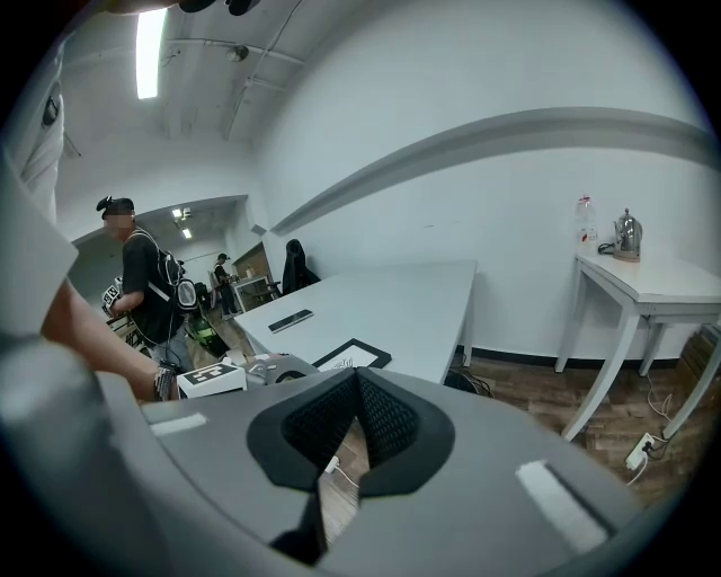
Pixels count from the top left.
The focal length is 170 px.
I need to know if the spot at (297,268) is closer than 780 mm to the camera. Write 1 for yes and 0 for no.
0

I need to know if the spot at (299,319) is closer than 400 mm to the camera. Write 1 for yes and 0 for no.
0

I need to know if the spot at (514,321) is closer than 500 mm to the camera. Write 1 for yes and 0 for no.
0

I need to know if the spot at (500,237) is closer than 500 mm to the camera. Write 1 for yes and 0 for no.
0

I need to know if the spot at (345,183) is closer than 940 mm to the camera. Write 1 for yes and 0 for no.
0

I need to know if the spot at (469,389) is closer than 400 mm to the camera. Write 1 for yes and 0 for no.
0

